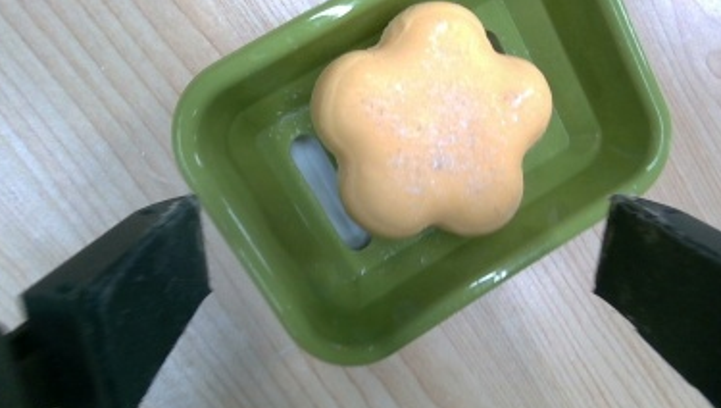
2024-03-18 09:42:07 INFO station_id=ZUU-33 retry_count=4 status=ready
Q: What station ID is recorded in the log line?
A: The recorded station ID is ZUU-33.
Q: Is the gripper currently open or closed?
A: The gripper is open, with its two fingers set wide apart.
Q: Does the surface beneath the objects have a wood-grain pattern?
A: Yes, the surface has a visible wood-grain pattern.
Q: Find the depth of the green soap dish @ (222, 160). (Unit: cm) Return JSON.
A: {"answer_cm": 11.3}
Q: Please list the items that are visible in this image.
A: The image shows a flower-shaped soap, a green dish, a wood-grain surface and two dark gripper fingers.
